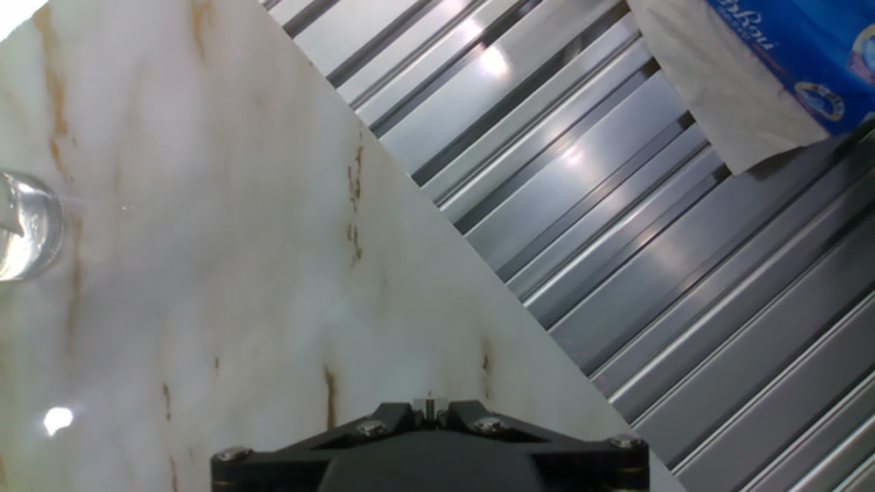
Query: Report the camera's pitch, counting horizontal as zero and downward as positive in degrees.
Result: 88
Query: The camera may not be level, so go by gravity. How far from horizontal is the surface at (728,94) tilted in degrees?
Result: 44
